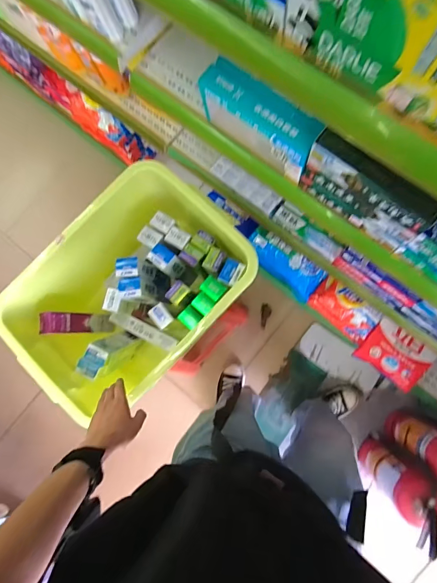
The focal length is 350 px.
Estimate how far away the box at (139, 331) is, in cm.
92.2
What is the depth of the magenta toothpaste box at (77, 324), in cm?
87.4
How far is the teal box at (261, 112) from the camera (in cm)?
58.5
